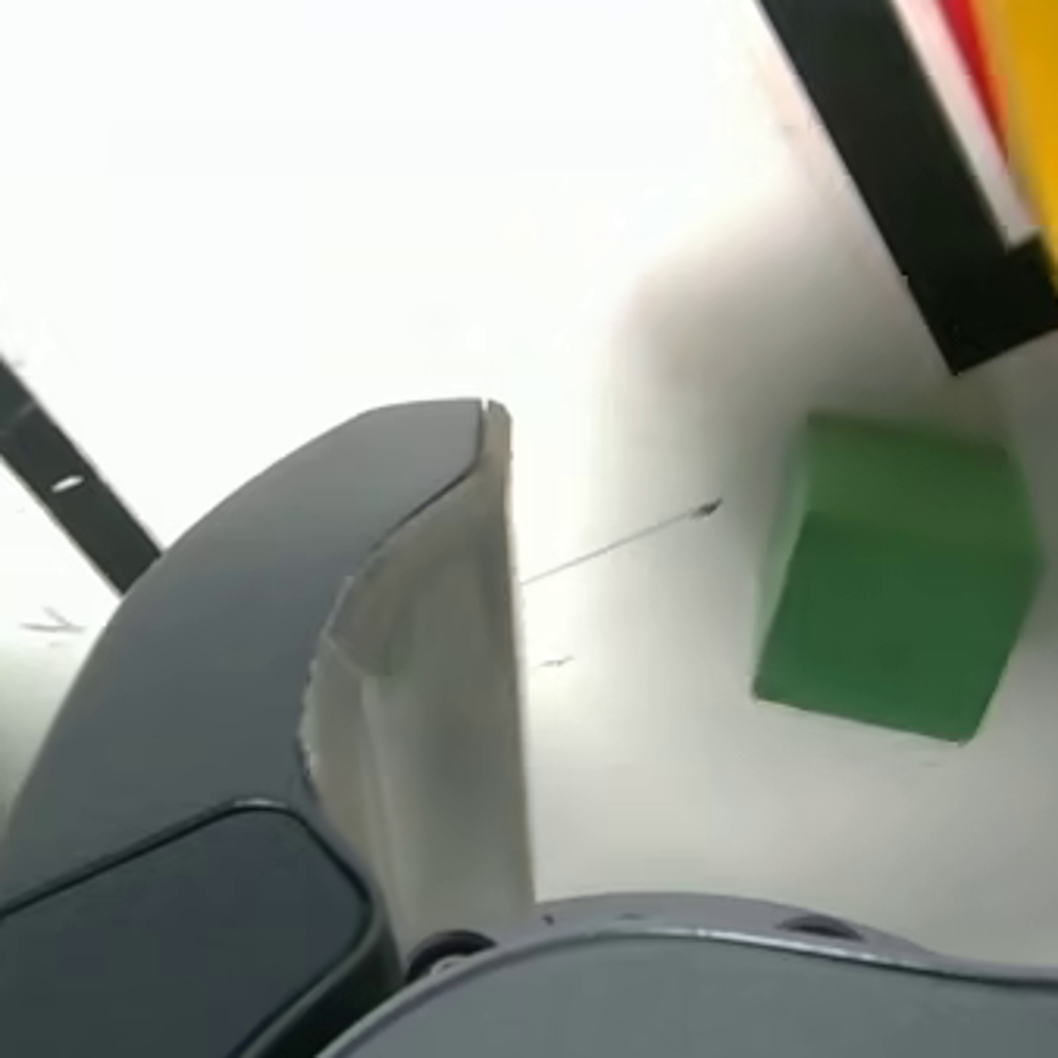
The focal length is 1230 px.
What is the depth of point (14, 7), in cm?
22.4
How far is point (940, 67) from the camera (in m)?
0.195
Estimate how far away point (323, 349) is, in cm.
24.6
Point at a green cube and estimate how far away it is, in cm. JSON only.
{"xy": [906, 558], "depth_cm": 19.5}
